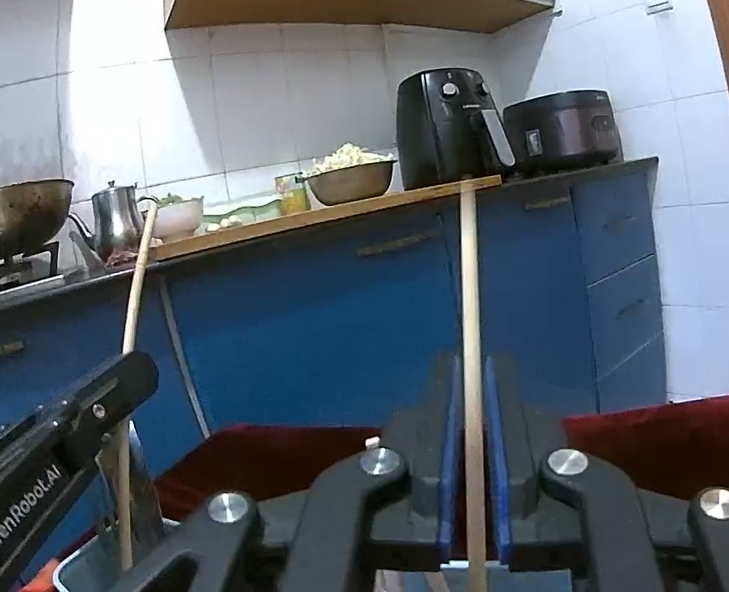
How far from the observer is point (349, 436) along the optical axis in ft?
1.477

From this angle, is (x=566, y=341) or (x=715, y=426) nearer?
(x=715, y=426)

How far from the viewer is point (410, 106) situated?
3.623 feet

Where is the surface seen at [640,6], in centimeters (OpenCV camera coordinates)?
(72.9, -79.4, 103.2)

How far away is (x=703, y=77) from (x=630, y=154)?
1.053ft

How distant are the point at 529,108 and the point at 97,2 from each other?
3.769 ft

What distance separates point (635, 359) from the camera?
1186mm

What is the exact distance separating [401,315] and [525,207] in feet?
1.148

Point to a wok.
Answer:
[2,218]

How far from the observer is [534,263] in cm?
94.9

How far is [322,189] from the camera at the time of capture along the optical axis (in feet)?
3.256

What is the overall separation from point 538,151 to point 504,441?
4.076ft

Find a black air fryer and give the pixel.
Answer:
(448, 125)

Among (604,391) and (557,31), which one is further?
(557,31)

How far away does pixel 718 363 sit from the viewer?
114.9cm

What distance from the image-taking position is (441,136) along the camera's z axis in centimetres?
105.4

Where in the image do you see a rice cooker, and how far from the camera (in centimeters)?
[562, 136], 113.6 centimeters

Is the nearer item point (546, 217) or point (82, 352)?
point (82, 352)

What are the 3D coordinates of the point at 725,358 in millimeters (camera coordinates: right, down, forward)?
(1005, 208, 1130)

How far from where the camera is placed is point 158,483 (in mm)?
421
